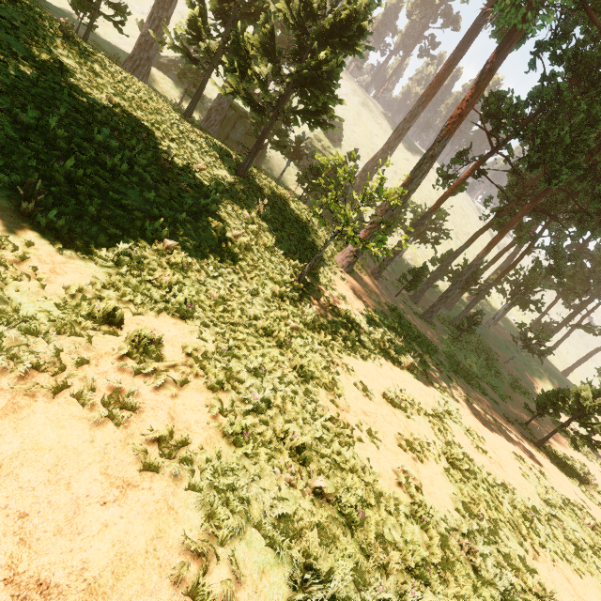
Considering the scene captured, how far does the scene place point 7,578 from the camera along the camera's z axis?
2379mm

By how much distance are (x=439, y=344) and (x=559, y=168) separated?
46.4 ft

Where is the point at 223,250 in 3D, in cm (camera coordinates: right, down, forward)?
(-262, -172, 1028)

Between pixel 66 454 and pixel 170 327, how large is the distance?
3.19 metres

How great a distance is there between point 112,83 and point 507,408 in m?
31.5

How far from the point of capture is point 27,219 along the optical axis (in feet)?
20.0

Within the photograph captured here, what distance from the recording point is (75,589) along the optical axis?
2553 millimetres

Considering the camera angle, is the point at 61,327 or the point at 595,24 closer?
the point at 61,327

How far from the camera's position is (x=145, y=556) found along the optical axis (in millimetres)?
2996

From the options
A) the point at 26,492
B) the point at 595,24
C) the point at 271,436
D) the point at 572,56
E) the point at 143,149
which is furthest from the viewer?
the point at 572,56

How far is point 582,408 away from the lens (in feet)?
58.6

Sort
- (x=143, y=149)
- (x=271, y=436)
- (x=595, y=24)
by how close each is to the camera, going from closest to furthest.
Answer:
1. (x=271, y=436)
2. (x=143, y=149)
3. (x=595, y=24)

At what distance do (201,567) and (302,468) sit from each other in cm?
231

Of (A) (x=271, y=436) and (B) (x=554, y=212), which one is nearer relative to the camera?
(A) (x=271, y=436)

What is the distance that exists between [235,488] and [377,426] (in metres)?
4.78

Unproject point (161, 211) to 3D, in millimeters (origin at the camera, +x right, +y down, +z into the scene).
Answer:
(-4260, -2711, 9180)

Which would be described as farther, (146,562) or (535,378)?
(535,378)

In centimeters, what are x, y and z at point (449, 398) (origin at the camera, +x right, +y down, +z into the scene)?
(671, 442, 1354)

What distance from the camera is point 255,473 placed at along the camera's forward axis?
4.49 meters

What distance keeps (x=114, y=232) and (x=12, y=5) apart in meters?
12.3

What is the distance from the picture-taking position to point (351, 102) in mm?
68188

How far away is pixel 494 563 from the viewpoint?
605 cm

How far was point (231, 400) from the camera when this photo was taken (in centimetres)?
542
